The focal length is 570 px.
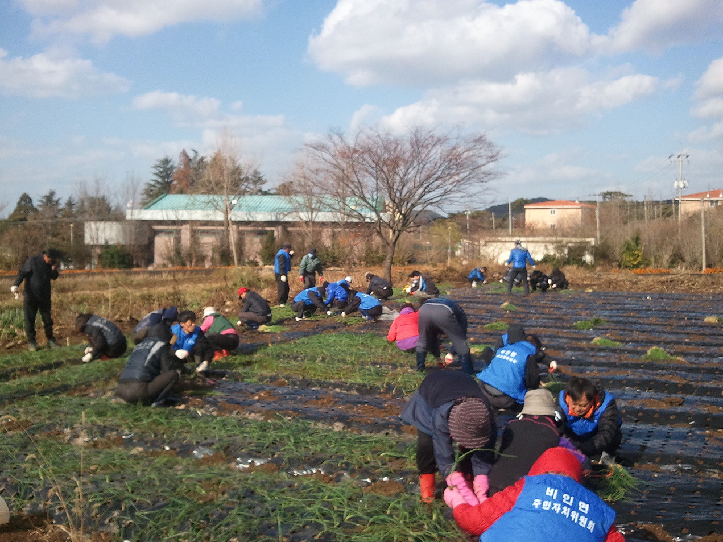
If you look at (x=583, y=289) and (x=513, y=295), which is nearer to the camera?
(x=513, y=295)

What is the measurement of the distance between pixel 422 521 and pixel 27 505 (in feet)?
8.04

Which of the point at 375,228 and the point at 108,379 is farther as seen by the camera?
the point at 375,228

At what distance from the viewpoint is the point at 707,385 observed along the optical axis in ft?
19.7

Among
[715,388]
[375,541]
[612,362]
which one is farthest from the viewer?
[612,362]

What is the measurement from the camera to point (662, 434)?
14.8 ft

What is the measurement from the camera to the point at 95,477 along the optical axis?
3.71 metres

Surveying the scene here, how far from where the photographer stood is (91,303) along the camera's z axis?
42.1 ft

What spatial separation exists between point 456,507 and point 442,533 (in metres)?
0.16

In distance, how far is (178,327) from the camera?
6.83 m

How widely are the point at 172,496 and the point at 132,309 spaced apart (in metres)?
9.73

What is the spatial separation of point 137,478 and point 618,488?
10.0 feet

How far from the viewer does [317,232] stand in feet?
95.5

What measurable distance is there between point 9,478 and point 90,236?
1288 inches

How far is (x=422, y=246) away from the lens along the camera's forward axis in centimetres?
3095

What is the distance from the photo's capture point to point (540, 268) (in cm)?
2497

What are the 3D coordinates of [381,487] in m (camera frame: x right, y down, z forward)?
(0.13, 1.33, 3.51)

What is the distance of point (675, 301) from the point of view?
14.3 m

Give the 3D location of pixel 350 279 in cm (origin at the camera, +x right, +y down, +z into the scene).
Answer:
(-23, 18, 1219)

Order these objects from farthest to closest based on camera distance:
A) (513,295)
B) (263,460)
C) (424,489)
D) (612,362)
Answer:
(513,295)
(612,362)
(263,460)
(424,489)

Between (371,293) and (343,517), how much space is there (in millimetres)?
9708

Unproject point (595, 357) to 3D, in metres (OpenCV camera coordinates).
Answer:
(3.10, 1.14, 7.52)

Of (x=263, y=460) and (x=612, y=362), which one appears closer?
(x=263, y=460)
